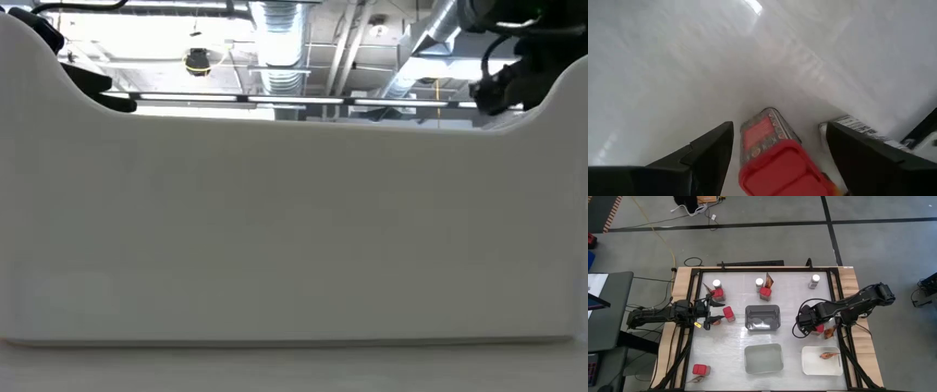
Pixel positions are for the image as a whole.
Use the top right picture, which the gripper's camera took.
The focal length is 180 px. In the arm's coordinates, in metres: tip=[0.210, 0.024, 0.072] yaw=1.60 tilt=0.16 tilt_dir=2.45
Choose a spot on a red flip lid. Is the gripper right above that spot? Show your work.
Red flip lid: pixel (773, 155)
Where the gripper would land: (766, 99)
Offset right in the picture ≈ -0.005 m (measured parallel to the ground, though from here the point appears right of the landing spot)
Offset up in the picture ≈ -0.014 m
Picture right, in the arm's axes = (cos(yaw), sin(yaw)) = (cos(1.60), sin(1.60)) = (-0.029, 1.000)
Picture up, in the arm's axes = (-sin(yaw), cos(yaw)) = (-1.000, -0.029)
Move = offset right · picture right + offset up · picture up = -0.005 · (-0.029, 1.000) + (-0.014) · (-1.000, -0.029) = (0.014, -0.005) m
New position = tip + move = (0.210, 0.024) + (0.014, -0.005) = (0.224, 0.019) m
Length of the move = √(0.014² + (-0.005)²) = 0.015 m
Lined up (within 0.02 m)? 0.015 < 0.02, so yes
